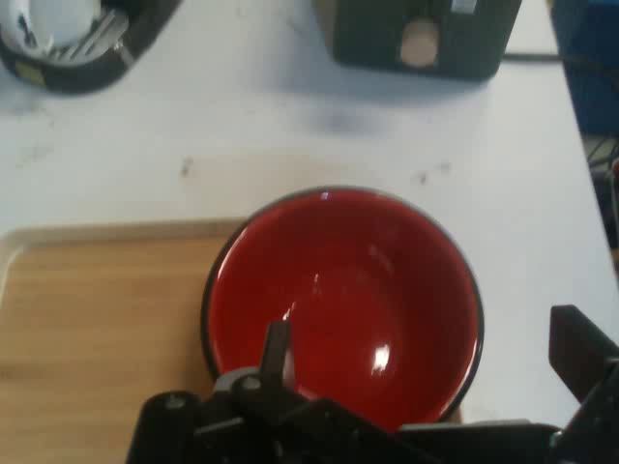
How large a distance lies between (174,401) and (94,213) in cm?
32.9

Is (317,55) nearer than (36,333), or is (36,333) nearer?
(36,333)

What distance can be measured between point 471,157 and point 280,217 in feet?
0.558

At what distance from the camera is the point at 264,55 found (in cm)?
49.3

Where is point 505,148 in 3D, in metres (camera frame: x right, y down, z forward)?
(0.149, -0.063, 0.449)

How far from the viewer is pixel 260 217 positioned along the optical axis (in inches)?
14.09

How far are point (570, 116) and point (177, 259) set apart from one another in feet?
1.056

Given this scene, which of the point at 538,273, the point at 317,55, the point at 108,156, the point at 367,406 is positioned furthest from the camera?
the point at 317,55

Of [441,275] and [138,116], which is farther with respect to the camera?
[138,116]

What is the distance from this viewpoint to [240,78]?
48.0 centimetres

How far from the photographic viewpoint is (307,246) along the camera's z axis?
1.248ft

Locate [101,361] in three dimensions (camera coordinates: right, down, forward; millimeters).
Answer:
(-131, 82, 370)

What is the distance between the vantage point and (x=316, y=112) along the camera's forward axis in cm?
46.4

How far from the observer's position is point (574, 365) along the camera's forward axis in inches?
5.97

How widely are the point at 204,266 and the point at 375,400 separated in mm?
146

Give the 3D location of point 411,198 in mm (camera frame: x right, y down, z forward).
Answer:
(74, -24, 427)

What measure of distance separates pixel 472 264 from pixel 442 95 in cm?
15.1

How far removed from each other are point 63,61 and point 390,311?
0.307 meters

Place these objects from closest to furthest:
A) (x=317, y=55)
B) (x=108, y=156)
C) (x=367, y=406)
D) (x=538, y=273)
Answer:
(x=367, y=406) < (x=538, y=273) < (x=108, y=156) < (x=317, y=55)

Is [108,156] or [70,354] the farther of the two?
[108,156]

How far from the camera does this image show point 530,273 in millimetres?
400

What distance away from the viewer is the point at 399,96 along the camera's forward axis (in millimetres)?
473

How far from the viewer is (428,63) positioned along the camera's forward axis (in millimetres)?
440
